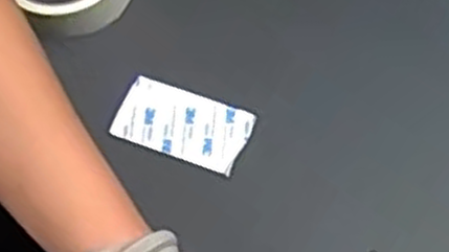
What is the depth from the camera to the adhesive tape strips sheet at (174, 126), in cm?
56.3
